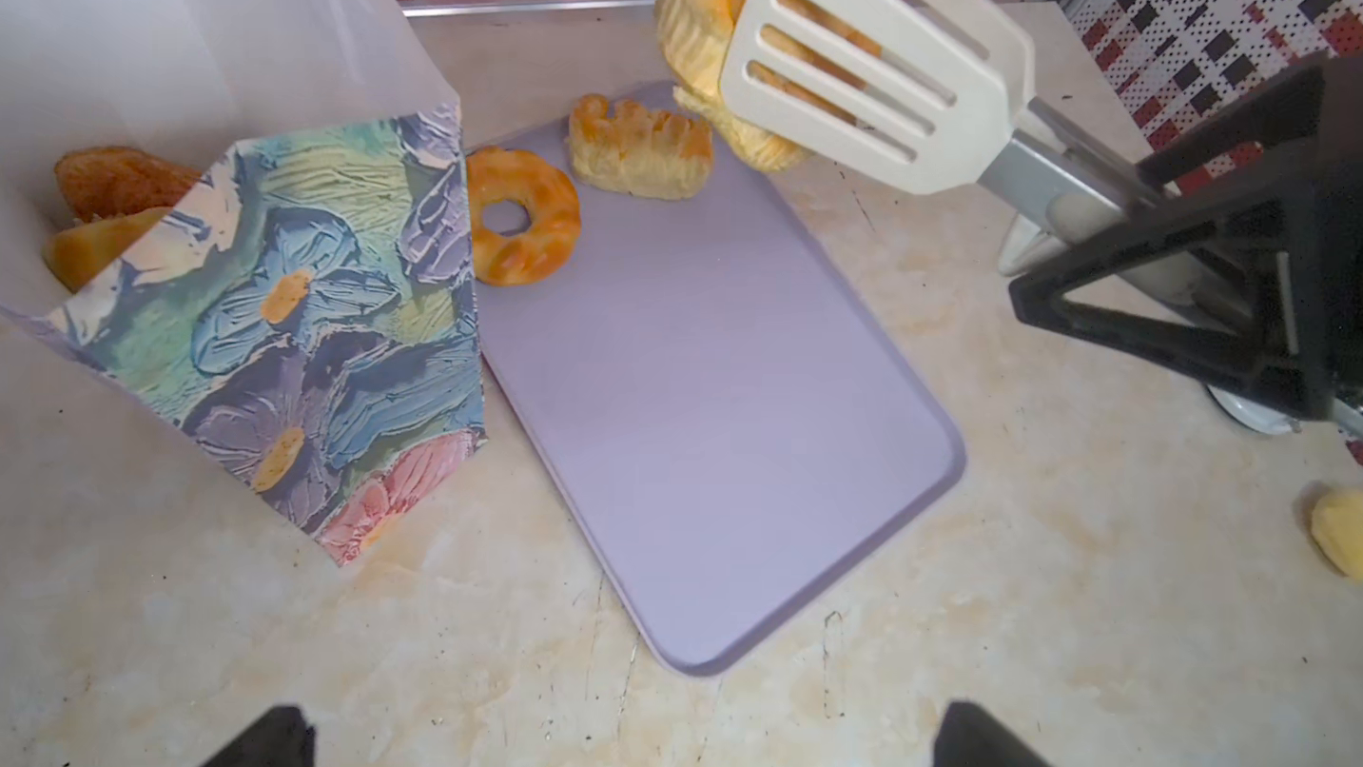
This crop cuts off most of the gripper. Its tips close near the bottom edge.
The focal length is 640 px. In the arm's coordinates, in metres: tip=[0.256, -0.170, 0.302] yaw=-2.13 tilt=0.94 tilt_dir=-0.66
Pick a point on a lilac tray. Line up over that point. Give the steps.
Lilac tray: at (738, 430)
Spot straight below the gripper: (544, 730)
Error right in the image ≈ 0.124 m
Error up in the image ≈ 0.170 m
Image right, in the arm's axes = (cos(yaw), sin(yaw)) = (cos(-2.13), sin(-2.13)) = (-0.531, -0.848)
Image up, in the arm's axes = (-sin(yaw), cos(yaw)) = (0.848, -0.531)
Move = error right × image right + error up × image up = 0.124 × (-0.531, -0.848) + 0.170 × (0.848, -0.531) = (0.078, -0.195) m
New position = tip + move = (0.256, -0.170) + (0.078, -0.195) = (0.334, -0.365) m
Distance to move = √(0.078² + (-0.195)²) = 0.210 m
Already lined up (within 0.02 m)? 0.210 ≥ 0.02, so no
